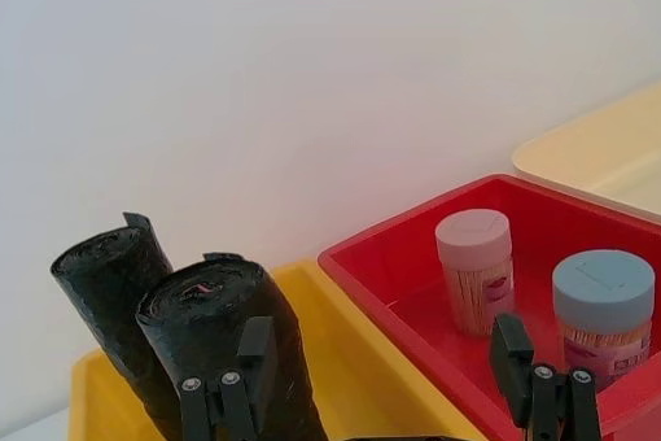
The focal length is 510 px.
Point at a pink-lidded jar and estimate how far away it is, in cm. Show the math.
Location: (473, 276)
Edges: (445, 278), (512, 267)
Size in the image = √((512 - 445)² + (278 - 267)²) = 68 px
Actual size ≈ 4.7 cm
Depth = focal length × actual size / size in the image = 510 × 4.7 / 68 = 35.2 cm
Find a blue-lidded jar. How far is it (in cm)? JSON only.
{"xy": [603, 318], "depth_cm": 26.6}
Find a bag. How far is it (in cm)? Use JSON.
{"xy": [222, 330], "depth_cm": 18.7}
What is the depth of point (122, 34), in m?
0.339
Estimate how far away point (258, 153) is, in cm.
41.3
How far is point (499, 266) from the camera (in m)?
0.355
